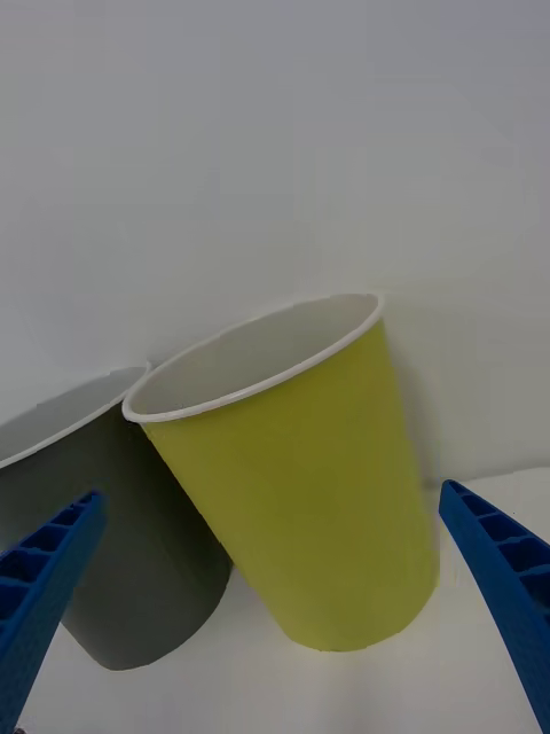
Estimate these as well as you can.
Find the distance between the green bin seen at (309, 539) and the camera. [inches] About 12 in
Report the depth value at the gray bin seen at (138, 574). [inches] About 15 in
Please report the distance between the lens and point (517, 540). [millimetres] About 111 mm
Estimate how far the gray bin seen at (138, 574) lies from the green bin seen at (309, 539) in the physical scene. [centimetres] About 17 cm
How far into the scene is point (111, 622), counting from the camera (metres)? About 0.38 m
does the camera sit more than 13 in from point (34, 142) Yes
